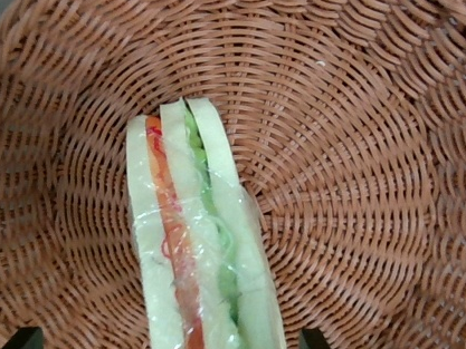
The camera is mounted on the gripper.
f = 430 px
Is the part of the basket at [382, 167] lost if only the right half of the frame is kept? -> no
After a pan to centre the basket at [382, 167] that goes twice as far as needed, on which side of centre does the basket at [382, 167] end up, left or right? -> left
